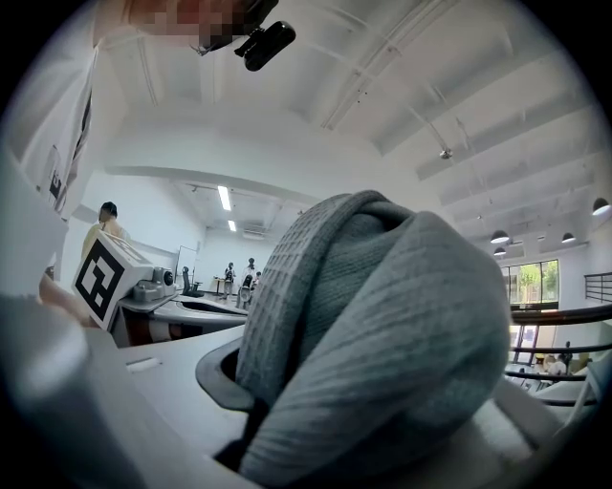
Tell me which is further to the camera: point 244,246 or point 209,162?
point 244,246

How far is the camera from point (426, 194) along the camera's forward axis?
3.032m

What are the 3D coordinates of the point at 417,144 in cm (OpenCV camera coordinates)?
(218.1, -200.2, 201.9)

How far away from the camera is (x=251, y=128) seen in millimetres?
1397

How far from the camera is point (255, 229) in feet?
16.868

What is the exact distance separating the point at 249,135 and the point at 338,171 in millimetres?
1239

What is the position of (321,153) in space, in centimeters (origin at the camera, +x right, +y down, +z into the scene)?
(22.9, -128.0, 174.2)

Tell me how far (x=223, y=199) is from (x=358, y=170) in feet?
9.667

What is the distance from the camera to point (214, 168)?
4.015 ft

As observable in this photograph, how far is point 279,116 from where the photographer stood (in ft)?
5.085

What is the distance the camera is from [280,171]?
1.496 metres

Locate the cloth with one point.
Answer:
(382, 335)

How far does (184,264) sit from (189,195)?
2.091 meters

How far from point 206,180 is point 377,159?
2.708 metres

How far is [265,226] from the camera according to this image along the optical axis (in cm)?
520.8

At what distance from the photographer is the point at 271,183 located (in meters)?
1.442

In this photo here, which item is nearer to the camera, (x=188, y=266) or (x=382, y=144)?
(x=382, y=144)

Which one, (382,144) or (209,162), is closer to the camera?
(209,162)
